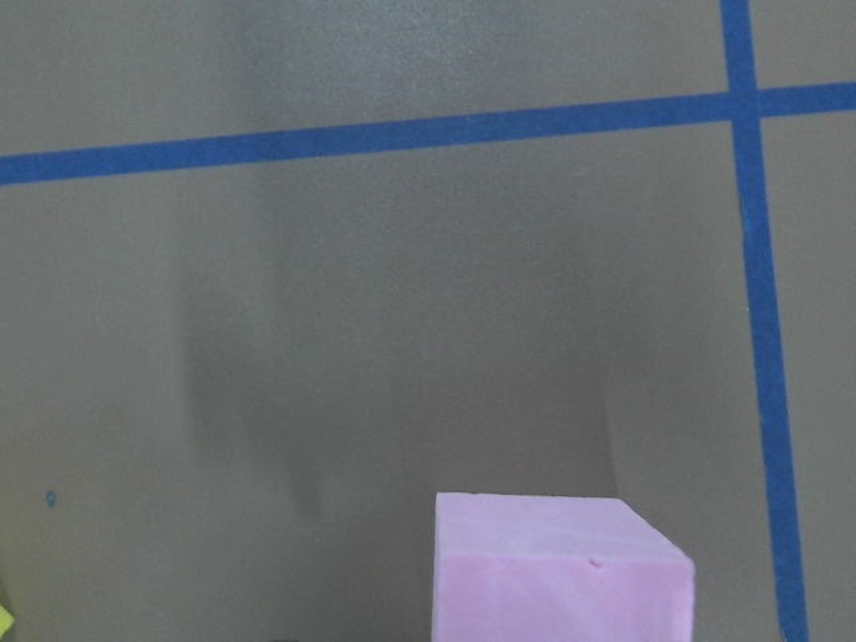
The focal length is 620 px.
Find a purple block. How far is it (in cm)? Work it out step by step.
Pixel: (530, 569)
Edges: (435, 567), (693, 567)
Apparent size = 693 − 435 = 258 px
True size ≈ 5.9 cm
Depth = focal length × true size / apparent size = 620 × 5.9 / 258 = 14.2 cm
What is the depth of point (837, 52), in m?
0.213
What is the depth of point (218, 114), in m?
0.212
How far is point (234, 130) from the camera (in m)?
0.212
